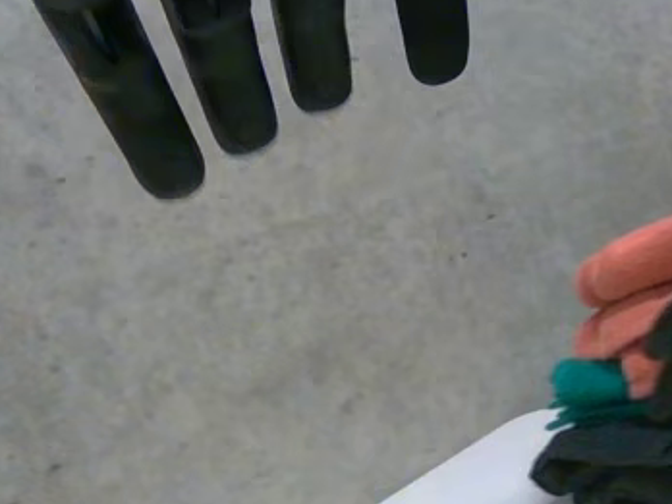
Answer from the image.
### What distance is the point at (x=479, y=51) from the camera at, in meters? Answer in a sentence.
Measured from the camera, the point at (x=479, y=51) is 1.01m away.

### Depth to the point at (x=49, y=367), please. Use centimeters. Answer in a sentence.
In camera coordinates, the point at (x=49, y=367) has a depth of 64cm.

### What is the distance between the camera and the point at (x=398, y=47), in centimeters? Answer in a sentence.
The camera sees the point at (x=398, y=47) at a depth of 93cm.

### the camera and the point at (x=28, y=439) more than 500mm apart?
Yep

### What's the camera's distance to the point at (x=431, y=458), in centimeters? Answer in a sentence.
Seen from the camera, the point at (x=431, y=458) lies at a depth of 82cm.

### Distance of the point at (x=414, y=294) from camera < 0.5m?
Nope

